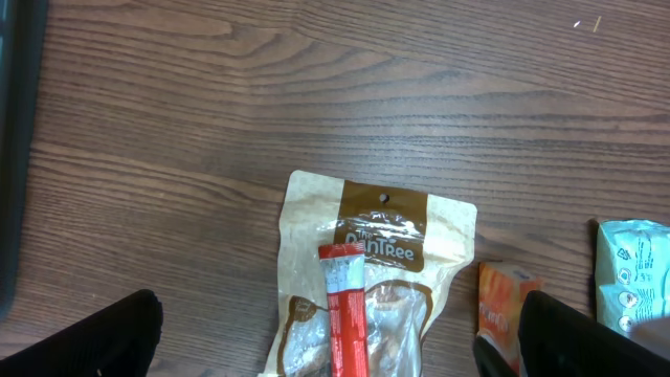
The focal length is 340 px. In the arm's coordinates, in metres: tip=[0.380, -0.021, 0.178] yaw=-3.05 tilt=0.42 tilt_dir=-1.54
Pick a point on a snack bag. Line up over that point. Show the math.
Snack bag: at (412, 225)
Spot straight below the gripper: (329, 226)
Error right in the image ≈ 0.065 m
Error up in the image ≈ 0.000 m
Image right, in the arm's axes = (cos(yaw), sin(yaw)) = (cos(-3.05), sin(-3.05)) = (-0.996, -0.091)
Image up, in the arm's axes = (-sin(yaw), cos(yaw)) = (0.091, -0.996)
Move = error right × image right + error up × image up = 0.065 × (-0.996, -0.091) + 0.000 × (0.091, -0.996) = (-0.065, -0.006) m
New position = tip + move = (0.380, -0.021) + (-0.065, -0.006) = (0.315, -0.027) m
Distance to move = √((-0.065)² + (-0.006)²) = 0.065 m
Lined up already (within 0.02 m)? 0.065 ≥ 0.02, so no
